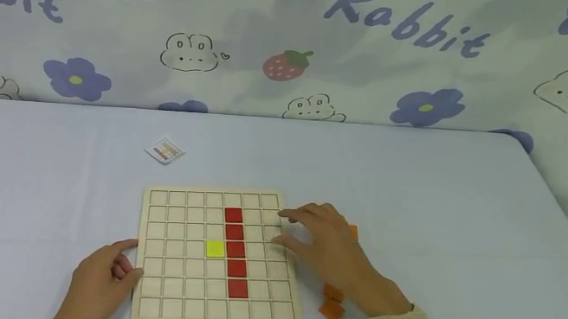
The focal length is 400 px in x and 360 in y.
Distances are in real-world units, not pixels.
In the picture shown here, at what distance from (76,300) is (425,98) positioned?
0.651 metres

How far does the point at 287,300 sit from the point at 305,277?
44mm

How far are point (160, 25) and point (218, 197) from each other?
1.011ft

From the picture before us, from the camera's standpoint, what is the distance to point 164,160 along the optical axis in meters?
0.651

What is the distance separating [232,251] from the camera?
1.936ft

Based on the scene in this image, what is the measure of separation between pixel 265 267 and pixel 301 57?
1.160 feet

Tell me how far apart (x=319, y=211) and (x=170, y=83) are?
344 mm

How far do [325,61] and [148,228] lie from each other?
0.398 metres

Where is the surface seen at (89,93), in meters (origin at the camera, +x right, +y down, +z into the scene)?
(-0.348, -0.132, 0.665)

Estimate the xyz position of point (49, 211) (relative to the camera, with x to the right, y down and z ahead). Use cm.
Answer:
(-35.0, 9.1, 55.6)

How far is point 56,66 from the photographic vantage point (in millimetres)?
610

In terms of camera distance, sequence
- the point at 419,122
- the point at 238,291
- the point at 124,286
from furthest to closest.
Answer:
the point at 419,122 > the point at 238,291 > the point at 124,286

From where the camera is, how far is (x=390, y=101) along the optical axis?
76.0cm

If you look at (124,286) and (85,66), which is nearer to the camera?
(124,286)

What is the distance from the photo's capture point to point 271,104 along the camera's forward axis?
74.0 centimetres

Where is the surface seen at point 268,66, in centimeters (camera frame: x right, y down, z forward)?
(-2.4, -16.6, 64.7)

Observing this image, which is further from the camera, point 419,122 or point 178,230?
point 419,122

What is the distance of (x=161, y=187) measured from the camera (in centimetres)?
62.0

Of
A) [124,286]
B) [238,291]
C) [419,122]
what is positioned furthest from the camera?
[419,122]

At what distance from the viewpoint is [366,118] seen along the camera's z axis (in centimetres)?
80.3

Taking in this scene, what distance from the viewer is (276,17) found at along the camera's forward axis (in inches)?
22.17

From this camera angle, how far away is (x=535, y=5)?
59.7 cm
